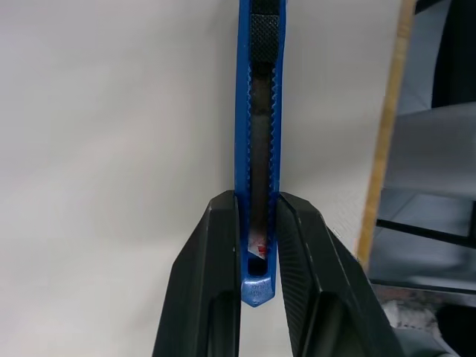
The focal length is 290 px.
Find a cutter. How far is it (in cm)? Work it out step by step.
Position in the image: (259, 141)
Endpoints: (234, 152), (279, 153)
Span in pixels = √((279 − 234)² + (153 − 152)²) = 45 px
Real span ≈ 1.4 cm
Distance from the camera = focal length × real span ÷ span in pixels = 290 × 1.4 ÷ 45 = 9.0 cm
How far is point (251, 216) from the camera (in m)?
0.094
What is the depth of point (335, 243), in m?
0.070
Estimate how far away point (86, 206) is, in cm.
10.6
